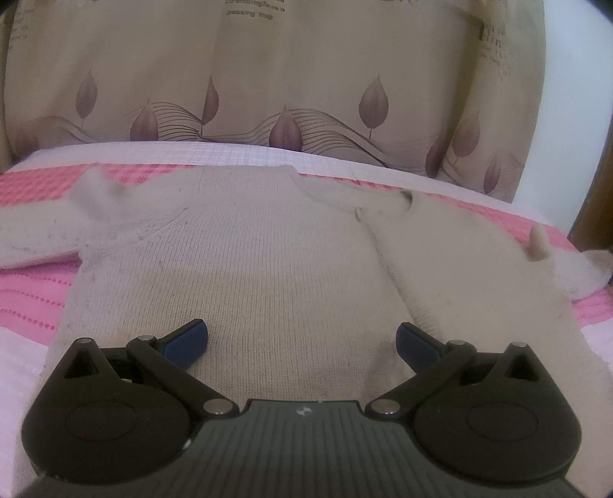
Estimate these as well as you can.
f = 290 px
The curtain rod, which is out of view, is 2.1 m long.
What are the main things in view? Beige garment, pink and white cloth, leaf-patterned fabric, black gripper
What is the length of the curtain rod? The curtain rod is 2.1 m long.
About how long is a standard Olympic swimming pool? 50 metres
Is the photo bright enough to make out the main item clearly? Yes, the light is good enough to see it clearly.
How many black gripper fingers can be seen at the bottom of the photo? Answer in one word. Two
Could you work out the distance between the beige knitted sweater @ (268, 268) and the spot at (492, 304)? Roughly 7.3 inches
